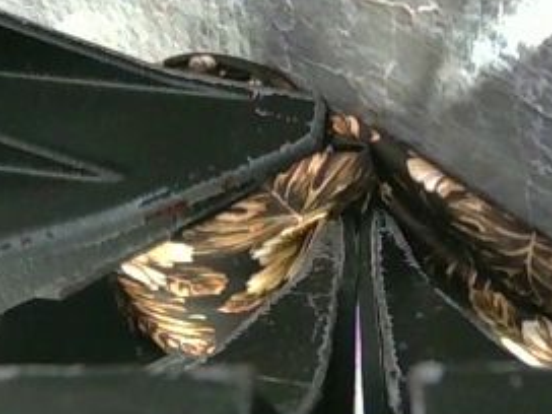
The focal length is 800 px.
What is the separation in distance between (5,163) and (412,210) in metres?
0.068

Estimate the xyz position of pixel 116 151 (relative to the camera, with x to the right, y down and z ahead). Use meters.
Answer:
(-0.026, -0.009, 0.133)

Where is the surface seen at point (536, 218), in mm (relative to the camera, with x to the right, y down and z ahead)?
(39, 2, 117)

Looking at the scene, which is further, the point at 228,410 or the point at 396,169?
the point at 396,169

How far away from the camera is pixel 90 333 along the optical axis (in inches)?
6.28

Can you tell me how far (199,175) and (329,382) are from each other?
6.2 centimetres

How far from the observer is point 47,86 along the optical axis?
143mm

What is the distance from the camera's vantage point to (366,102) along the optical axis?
0.434 feet

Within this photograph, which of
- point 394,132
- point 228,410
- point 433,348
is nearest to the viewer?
point 228,410

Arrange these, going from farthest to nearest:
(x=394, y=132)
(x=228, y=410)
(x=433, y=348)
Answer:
(x=394, y=132) → (x=433, y=348) → (x=228, y=410)

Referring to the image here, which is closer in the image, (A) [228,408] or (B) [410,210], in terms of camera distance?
(A) [228,408]

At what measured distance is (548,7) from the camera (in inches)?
3.44

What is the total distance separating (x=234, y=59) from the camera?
0.156m

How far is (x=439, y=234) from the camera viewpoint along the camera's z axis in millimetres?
135

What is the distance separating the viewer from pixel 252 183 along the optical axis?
0.441 feet

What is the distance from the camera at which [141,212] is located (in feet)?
0.411

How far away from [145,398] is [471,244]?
0.331 feet

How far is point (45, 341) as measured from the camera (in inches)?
6.21

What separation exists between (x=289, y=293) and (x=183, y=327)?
0.056 meters

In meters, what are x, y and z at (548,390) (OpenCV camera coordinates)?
(0.011, 0.008, 0.033)

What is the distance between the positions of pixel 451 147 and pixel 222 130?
0.040 m
